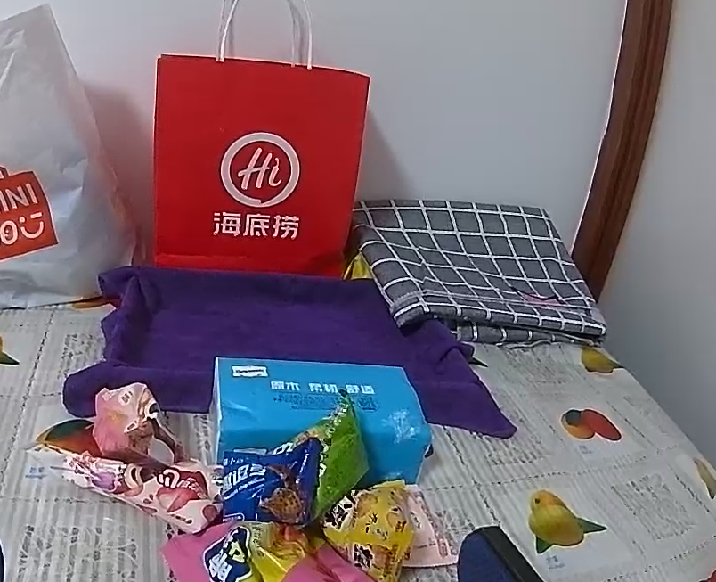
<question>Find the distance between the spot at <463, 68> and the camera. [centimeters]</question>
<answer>71.4 cm from the camera.</answer>
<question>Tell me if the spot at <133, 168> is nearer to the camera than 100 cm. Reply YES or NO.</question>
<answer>YES</answer>
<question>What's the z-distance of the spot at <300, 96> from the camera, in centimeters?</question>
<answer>55.8 cm.</answer>
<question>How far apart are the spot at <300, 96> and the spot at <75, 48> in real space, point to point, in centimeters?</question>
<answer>That's roughly 27.7 cm.</answer>
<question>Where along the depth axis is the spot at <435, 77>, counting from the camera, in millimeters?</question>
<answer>710 mm or so.</answer>
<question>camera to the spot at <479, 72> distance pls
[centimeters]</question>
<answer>72.4 cm.</answer>
